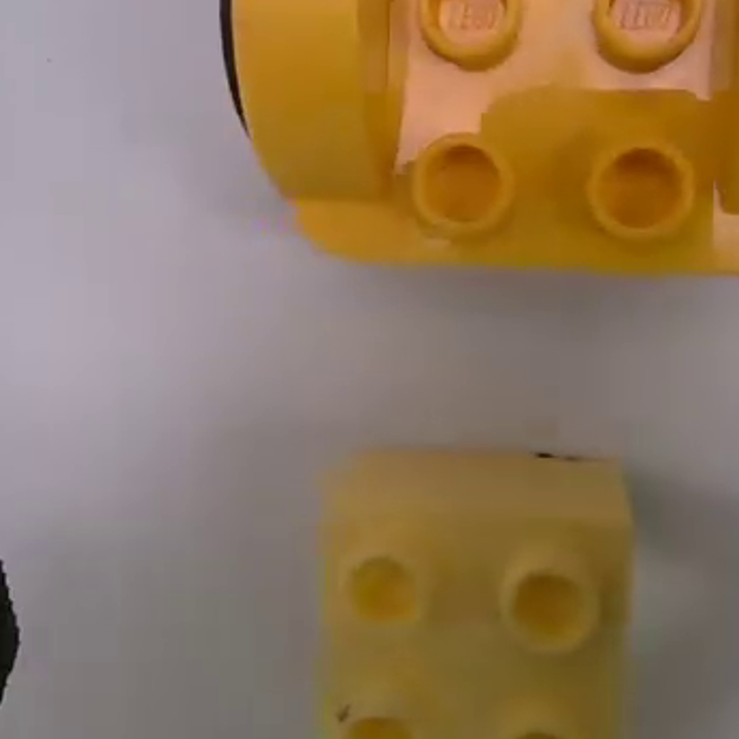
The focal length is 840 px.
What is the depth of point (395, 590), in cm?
8.8
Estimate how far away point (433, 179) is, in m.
0.078
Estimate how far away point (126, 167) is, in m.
0.107
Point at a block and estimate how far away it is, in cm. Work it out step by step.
Position in the image: (478, 569)
Opposite edges: (322, 620), (627, 628)
Size in the image = √((627 − 322)² + (628 − 620)²) = 305 px
Physical size ≈ 3.1 cm
Depth = focal length × physical size ÷ size in the image = 840 × 3.1 ÷ 305 = 8.5 cm
